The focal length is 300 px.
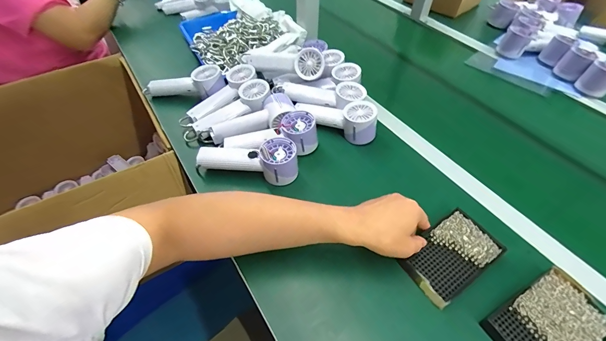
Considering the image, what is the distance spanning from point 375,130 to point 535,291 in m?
0.35

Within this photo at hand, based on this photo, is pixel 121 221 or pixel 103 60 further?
pixel 103 60

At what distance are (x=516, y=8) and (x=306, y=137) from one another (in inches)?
33.29

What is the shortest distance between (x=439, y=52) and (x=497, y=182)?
53.6 centimetres

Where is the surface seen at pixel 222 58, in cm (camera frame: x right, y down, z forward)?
(-19.4, -27.2, 71.9)

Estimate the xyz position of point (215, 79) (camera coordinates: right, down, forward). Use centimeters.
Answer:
(-19.1, -19.8, 64.3)

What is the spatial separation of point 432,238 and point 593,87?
630mm

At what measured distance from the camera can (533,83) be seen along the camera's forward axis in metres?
0.81

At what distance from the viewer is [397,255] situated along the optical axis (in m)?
0.38

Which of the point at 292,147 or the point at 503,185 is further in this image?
the point at 503,185

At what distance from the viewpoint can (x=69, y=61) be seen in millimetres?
853

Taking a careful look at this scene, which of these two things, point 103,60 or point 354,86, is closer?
point 354,86

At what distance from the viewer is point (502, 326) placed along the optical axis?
378 mm

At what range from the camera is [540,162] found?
1046 millimetres

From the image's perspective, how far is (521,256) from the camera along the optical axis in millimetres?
468

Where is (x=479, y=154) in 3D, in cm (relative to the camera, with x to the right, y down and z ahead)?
(66.9, -6.0, 112.0)

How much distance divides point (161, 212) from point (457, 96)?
3.496ft

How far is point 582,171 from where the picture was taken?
1021 mm

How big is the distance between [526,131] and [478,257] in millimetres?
830

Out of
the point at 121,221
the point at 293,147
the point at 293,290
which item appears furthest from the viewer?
the point at 293,147

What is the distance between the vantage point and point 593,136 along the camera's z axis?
94.9cm

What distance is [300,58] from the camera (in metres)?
0.63

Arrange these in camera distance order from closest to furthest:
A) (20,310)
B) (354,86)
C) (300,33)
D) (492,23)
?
(20,310) < (354,86) < (300,33) < (492,23)
